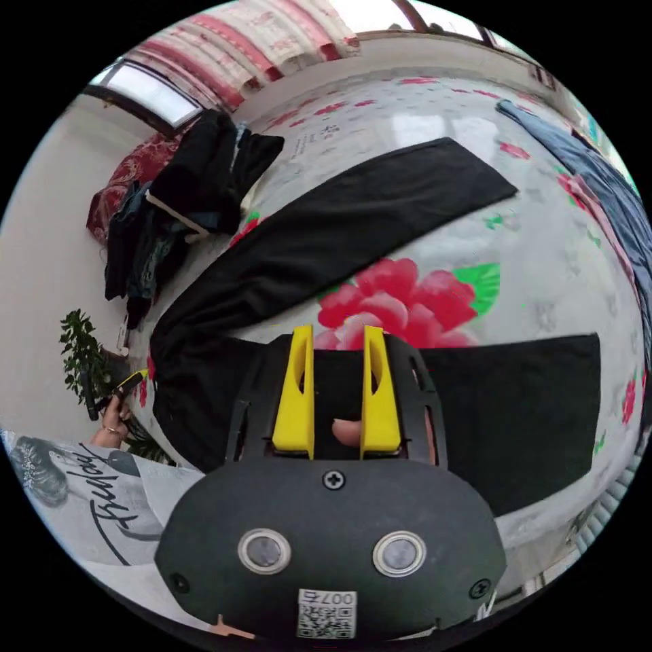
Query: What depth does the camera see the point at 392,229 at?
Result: About 21.9cm.
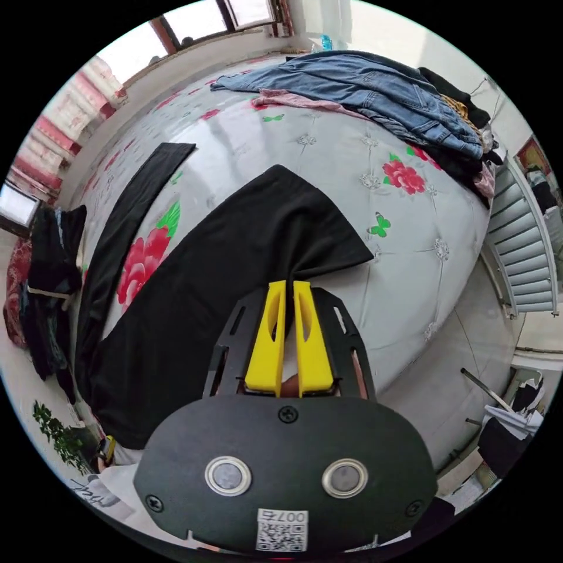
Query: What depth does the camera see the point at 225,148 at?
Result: About 24.1cm.
